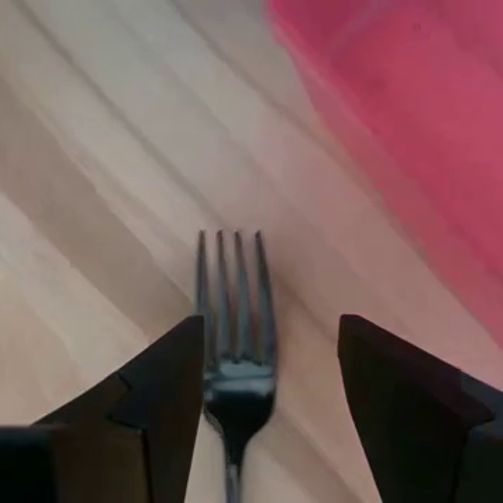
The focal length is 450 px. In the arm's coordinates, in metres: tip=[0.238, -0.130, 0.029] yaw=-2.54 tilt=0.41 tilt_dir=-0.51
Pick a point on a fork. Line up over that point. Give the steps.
Fork: at (239, 363)
Spot straight below the gripper: (289, 314)
Error right in the picture ≈ -0.015 m
Error up in the picture ≈ -0.015 m
Picture right, in the arm's axes = (cos(yaw), sin(yaw)) = (cos(-2.54), sin(-2.54)) = (-0.824, -0.566)
Picture up, in the arm's axes = (-sin(yaw), cos(yaw)) = (0.566, -0.824)
Move = error right × picture right + error up × picture up = -0.015 × (-0.824, -0.566) + (-0.015) × (0.566, -0.824) = (0.004, 0.021) m
Goal = tip + move = (0.238, -0.130) + (0.004, 0.021) = (0.242, -0.109) m
Distance to move = √(0.004² + 0.021²) = 0.021 m
Already lined up (within 0.02 m)? 0.021 ≥ 0.02, so no
